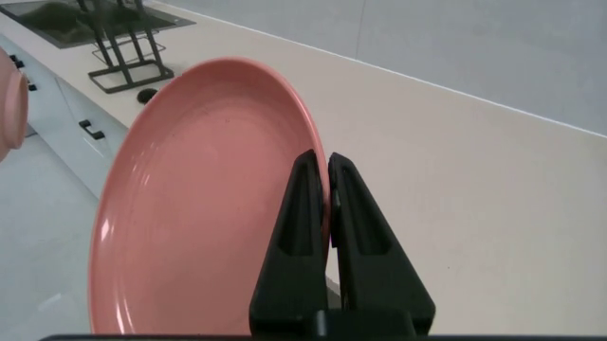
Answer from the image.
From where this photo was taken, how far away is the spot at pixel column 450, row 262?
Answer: Depth: 13.7 in.
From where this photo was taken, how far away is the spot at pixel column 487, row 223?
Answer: Depth: 15.5 in.
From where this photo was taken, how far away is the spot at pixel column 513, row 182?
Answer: Depth: 17.9 in.
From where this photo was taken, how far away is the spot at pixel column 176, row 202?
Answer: Depth: 7.1 in.
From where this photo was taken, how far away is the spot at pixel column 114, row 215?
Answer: Depth: 7.7 in.
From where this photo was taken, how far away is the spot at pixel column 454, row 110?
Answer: Depth: 24.0 in.
